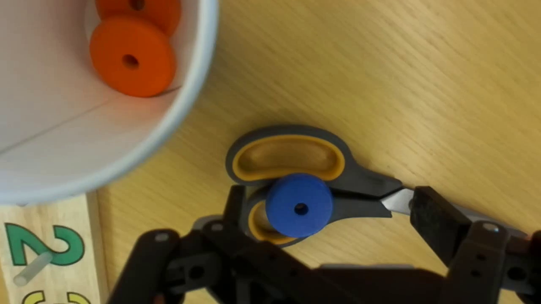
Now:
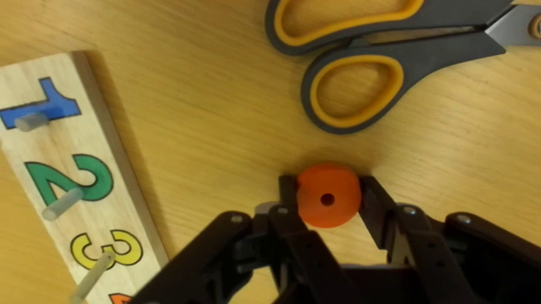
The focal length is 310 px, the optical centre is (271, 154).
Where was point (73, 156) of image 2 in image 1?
[54, 226]
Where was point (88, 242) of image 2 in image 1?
[42, 299]
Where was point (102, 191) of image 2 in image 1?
[71, 258]
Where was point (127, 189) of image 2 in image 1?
[94, 262]
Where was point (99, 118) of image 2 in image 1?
[87, 200]
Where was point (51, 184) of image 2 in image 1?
[24, 245]
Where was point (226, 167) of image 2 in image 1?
hidden
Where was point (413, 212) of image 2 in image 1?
on the gripper
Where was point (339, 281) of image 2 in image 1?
on the gripper
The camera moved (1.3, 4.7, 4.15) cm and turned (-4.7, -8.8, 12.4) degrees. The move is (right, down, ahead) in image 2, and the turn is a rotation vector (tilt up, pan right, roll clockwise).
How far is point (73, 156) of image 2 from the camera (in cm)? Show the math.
Match in image 1: (54, 226)
Lens distortion: small
With the camera's turn undone = (54, 226) rotated by (4.7, 8.8, -12.4) degrees = (137, 230)
Disparity in y = 230 − 156 = 74 px
Pixels from centre = 230 − 154 = 76 px
Depth = (focal length × move down − pixels from centre × move ahead) ÷ disparity = (310 × 4.7 − 76 × 4.15) ÷ 74 = (1457 − 315.4) ÷ 74 = 1141.6 ÷ 74 = 15.4 cm
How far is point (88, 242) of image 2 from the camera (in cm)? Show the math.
Match in image 1: (42, 299)
Lens distortion: small
With the camera's turn undone = (42, 299) rotated by (4.7, 8.8, -12.4) degrees = (143, 294)
Disparity in x = 143 − 88 = 55 px
Pixels from centre = 143 − 271 = -128 px
Depth = (focal length × move right − pixels from centre × move ahead) ÷ disparity = (310 × 1.3 − (-128) × 4.15) ÷ 55 = (403 − (-531.2)) ÷ 55 = 934.2 ÷ 55 = 17.0 cm
